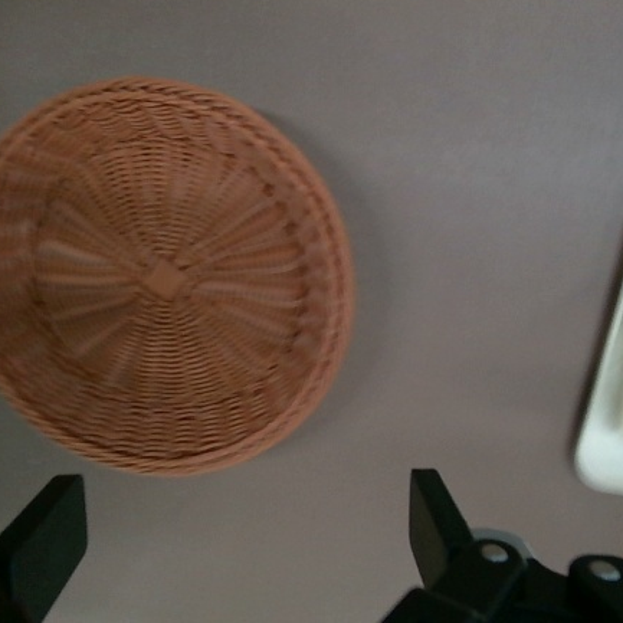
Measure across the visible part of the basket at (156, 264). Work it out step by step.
Physical size ≈ 29.0 cm
Edges: (153, 79), (153, 472)
Size in the image = 472 − 79 = 393 px
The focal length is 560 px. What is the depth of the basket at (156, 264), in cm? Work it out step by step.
Distance from the camera = focal length × physical size / size in the image = 560 × 29.0 / 393 = 41.3 cm
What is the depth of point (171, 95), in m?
0.370
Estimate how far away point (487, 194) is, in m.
0.438
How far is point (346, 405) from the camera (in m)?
0.476
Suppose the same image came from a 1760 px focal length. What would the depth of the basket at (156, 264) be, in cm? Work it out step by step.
Distance from the camera = focal length × physical size / size in the image = 1760 × 29.0 / 393 = 129.9 cm
